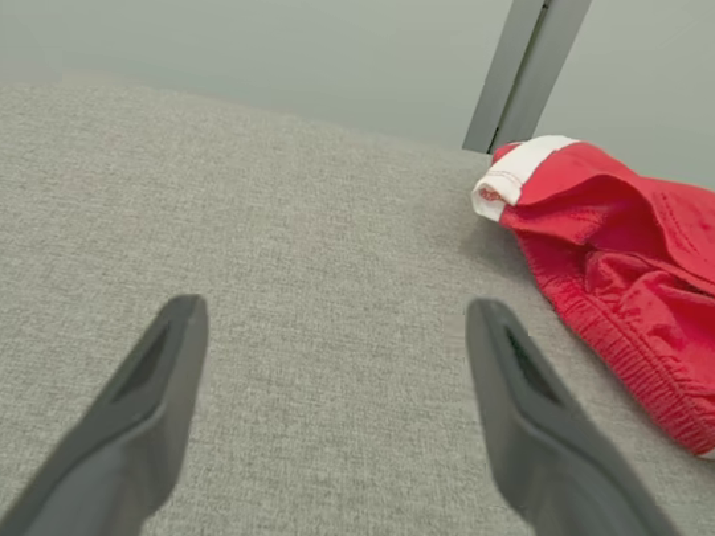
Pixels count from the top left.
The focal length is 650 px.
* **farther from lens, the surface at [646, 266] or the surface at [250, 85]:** surface at [250, 85]
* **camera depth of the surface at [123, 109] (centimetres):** 37.9
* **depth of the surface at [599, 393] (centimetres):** 25.5
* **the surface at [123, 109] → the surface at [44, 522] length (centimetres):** 35.5
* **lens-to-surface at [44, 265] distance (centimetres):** 24.4
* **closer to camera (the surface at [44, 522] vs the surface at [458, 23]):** surface at [44, 522]
